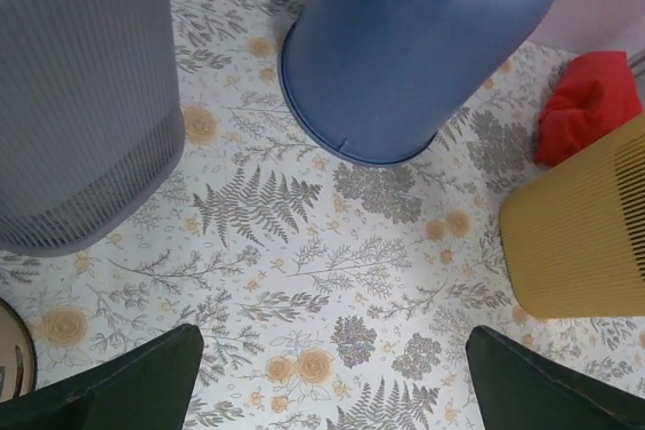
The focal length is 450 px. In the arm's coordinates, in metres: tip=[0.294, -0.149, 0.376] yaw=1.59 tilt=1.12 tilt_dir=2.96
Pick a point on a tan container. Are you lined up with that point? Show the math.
Tan container: at (604, 237)
Going straight down, the gripper lands at: (214, 358)
Error right in the picture ≈ 0.389 m
Error up in the picture ≈ 0.130 m
Picture right, in the arm's axes = (cos(yaw), sin(yaw)) = (cos(1.59), sin(1.59)) = (-0.019, 1.000)
Picture up, in the arm's axes = (-sin(yaw), cos(yaw)) = (-1.000, -0.019)
Move = error right · picture right + error up · picture up = 0.389 · (-0.019, 1.000) + 0.130 · (-1.000, -0.019) = (-0.137, 0.387) m
Goal = tip + move = (0.294, -0.149) + (-0.137, 0.387) = (0.157, 0.238) m
Distance to move = √((-0.137)² + 0.387²) = 0.411 m
Lined up (within 0.02 m)? 0.411 ≥ 0.02, so no
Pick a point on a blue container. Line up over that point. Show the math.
Blue container: at (378, 70)
Going straight down, the gripper lands at: (214, 358)
Error right in the picture ≈ 0.126 m
Error up in the picture ≈ 0.281 m
Picture right, in the arm's axes = (cos(yaw), sin(yaw)) = (cos(1.59), sin(1.59)) = (-0.019, 1.000)
Picture up, in the arm's axes = (-sin(yaw), cos(yaw)) = (-1.000, -0.019)
Move = error right · picture right + error up · picture up = 0.126 · (-0.019, 1.000) + 0.281 · (-1.000, -0.019) = (-0.283, 0.121) m
Goal = tip + move = (0.294, -0.149) + (-0.283, 0.121) = (0.011, -0.028) m
Distance to move = √((-0.283)² + 0.121²) = 0.308 m
Already lined up (within 0.02 m)? 0.308 ≥ 0.02, so no
